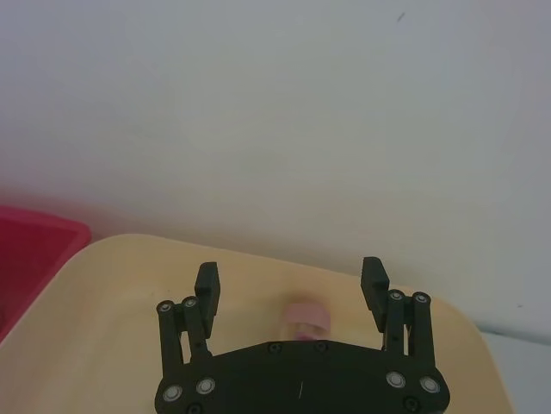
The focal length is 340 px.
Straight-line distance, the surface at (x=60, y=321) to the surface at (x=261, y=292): 0.166 m.
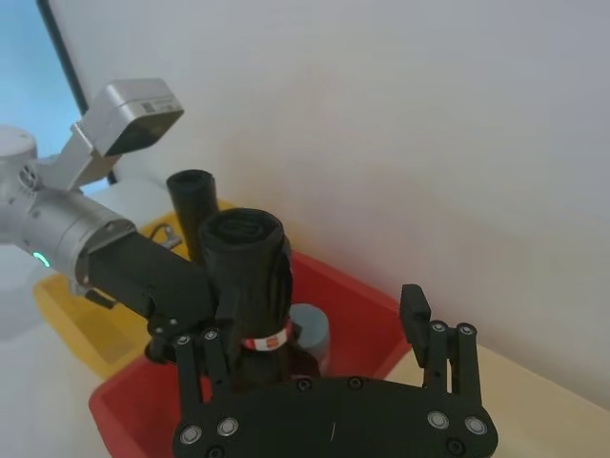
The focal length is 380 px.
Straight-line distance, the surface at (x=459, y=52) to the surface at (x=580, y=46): 0.071 m.
